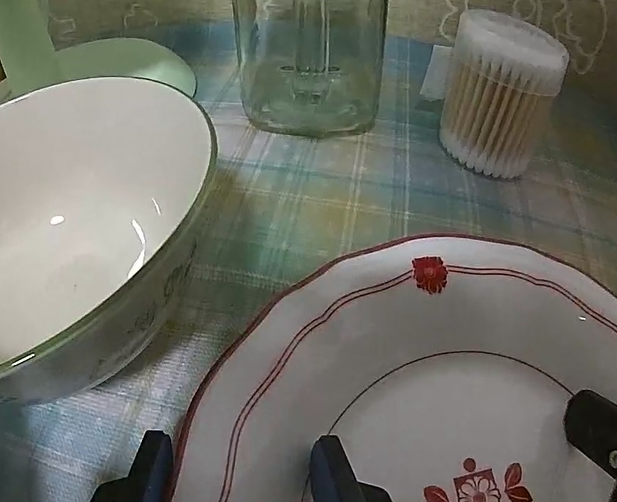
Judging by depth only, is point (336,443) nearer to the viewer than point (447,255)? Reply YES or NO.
YES
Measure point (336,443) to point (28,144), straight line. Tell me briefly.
Best guess: 149mm.
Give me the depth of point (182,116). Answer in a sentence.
Its depth is about 128mm.
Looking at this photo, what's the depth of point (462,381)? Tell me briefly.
Somewhere near 139mm.
